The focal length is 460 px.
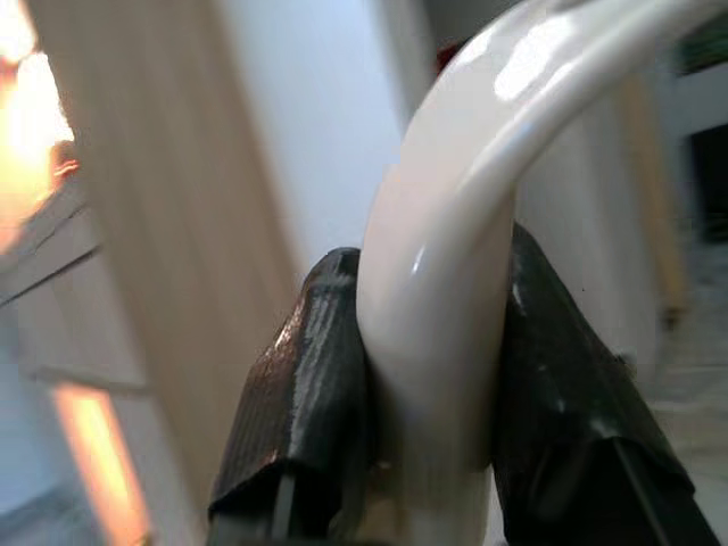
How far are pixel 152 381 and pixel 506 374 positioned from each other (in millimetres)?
1010

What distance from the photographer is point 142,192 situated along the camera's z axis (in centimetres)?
89.0

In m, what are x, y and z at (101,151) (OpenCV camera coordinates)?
(-0.493, -0.214, 0.853)

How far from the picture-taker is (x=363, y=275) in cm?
6.3

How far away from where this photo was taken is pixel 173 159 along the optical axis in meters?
0.924

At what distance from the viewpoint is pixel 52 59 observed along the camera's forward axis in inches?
32.53

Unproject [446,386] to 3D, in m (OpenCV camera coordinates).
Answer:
(0.011, 0.016, 0.061)

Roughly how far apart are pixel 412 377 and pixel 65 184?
3.402 feet

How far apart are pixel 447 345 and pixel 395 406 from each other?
0.013 m

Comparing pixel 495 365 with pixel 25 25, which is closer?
pixel 495 365

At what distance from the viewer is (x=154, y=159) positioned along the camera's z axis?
903 millimetres

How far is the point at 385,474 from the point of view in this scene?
0.231 feet

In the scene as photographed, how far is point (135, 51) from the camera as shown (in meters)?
0.884

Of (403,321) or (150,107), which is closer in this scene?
(403,321)

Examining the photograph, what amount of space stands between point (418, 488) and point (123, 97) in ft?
3.268

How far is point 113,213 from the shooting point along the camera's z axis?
2.817 ft

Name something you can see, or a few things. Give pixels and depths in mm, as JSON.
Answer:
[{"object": "curved white dustpan grip", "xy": [454, 296], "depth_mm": 56}]
